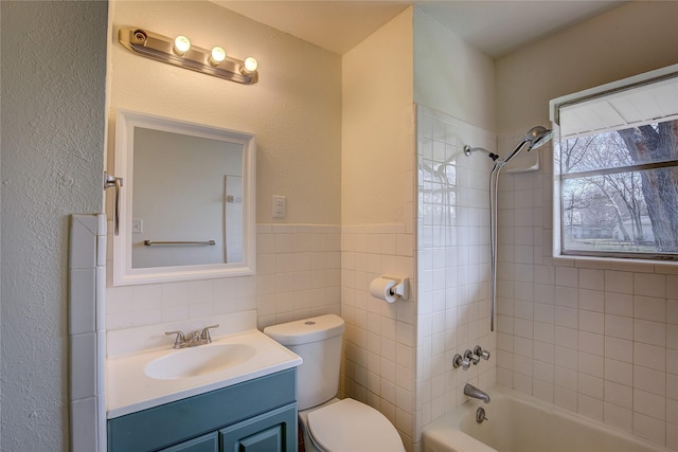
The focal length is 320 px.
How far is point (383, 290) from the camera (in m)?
1.572
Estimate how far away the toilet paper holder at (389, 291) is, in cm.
156.8
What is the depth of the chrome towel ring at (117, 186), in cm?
107.2
